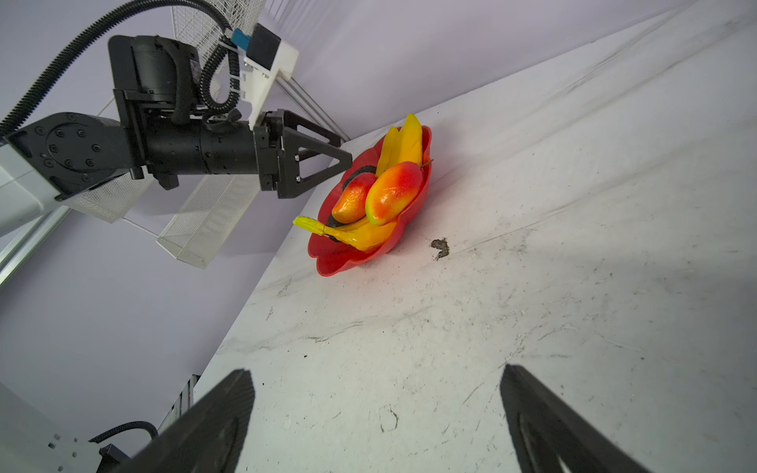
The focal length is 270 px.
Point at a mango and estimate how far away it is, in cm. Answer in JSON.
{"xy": [395, 189], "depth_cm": 29.6}
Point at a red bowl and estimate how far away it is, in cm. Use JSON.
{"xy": [337, 257], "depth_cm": 38.1}
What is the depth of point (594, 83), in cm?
27.7
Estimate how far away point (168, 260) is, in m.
0.623
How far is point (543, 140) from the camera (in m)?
0.284
